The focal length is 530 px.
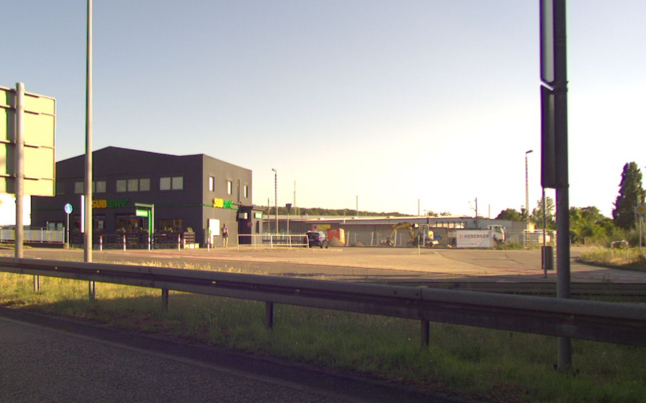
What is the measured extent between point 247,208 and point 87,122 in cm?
3540

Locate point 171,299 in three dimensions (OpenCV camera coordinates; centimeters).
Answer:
(-277, 174, 930)

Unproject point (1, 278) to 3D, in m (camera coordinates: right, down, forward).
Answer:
(-7.19, 1.66, 10.96)

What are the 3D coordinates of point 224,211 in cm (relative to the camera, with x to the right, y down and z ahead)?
(-865, 85, 4525)

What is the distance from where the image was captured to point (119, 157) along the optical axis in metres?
43.5

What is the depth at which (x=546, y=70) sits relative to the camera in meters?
5.07

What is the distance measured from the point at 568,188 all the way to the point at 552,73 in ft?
3.32

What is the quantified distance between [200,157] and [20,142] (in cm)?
2709

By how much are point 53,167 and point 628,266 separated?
23758 mm

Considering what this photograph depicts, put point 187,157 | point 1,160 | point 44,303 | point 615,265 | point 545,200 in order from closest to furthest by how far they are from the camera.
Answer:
point 44,303 → point 1,160 → point 545,200 → point 615,265 → point 187,157

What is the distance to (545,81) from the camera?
16.5 ft

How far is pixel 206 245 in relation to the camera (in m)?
40.7

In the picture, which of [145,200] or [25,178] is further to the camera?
[145,200]

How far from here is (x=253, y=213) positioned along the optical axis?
4894cm

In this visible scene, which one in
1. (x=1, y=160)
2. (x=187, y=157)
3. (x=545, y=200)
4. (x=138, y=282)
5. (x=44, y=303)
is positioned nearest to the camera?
(x=138, y=282)

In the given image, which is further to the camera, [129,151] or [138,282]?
[129,151]

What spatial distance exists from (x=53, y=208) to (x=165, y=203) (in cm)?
1170

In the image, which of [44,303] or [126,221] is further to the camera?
[126,221]

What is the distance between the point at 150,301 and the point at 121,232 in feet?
111

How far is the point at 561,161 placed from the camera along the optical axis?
17.0 feet

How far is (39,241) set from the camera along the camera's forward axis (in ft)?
112

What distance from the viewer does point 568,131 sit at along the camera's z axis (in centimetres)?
510

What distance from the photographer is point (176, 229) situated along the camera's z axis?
4642 centimetres
